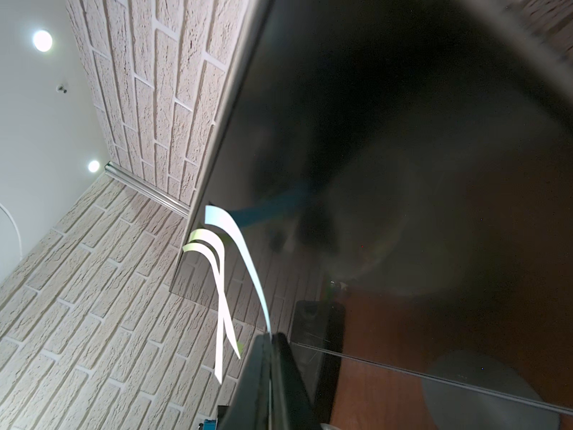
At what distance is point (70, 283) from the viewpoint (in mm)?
695

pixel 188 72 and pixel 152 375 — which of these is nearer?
pixel 188 72

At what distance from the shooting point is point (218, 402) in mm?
770

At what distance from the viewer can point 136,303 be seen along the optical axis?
0.75 m

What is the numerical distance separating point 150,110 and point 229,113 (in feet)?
2.12

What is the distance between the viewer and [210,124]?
54.1 cm

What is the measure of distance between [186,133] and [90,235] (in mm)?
505

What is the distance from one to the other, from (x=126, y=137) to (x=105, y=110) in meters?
0.08

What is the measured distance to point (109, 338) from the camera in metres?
0.69

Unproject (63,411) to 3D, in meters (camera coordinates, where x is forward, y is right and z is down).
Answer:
(0.603, -0.586, 0.482)

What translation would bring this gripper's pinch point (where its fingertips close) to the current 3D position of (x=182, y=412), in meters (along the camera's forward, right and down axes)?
(0.620, -0.311, 0.505)

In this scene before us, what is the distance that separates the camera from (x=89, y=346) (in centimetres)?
66.4

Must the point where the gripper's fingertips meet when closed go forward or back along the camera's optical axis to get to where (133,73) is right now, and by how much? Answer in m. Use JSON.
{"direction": "forward", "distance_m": 0.403}

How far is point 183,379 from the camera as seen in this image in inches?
29.15

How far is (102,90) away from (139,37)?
0.24 meters

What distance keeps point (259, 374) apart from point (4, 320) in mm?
956

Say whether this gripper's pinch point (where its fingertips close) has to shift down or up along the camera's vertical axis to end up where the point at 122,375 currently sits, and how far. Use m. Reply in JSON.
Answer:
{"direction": "down", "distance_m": 0.383}

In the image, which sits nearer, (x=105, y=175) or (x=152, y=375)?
(x=152, y=375)

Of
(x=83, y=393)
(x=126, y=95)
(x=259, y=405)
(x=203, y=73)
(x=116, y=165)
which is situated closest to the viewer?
(x=259, y=405)

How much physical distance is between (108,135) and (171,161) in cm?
22.1

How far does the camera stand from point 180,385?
0.73 metres

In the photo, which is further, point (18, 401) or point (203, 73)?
point (18, 401)

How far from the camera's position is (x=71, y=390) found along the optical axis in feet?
2.03

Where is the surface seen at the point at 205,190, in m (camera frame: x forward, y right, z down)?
(0.087, -0.030, -0.008)

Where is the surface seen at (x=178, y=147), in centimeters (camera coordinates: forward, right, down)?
(64.4, -29.7, -17.3)

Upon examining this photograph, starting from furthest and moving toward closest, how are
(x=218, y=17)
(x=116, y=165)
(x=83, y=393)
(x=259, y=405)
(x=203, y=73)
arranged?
(x=116, y=165) > (x=83, y=393) > (x=203, y=73) > (x=218, y=17) > (x=259, y=405)

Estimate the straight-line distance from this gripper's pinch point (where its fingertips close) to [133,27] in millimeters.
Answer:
562
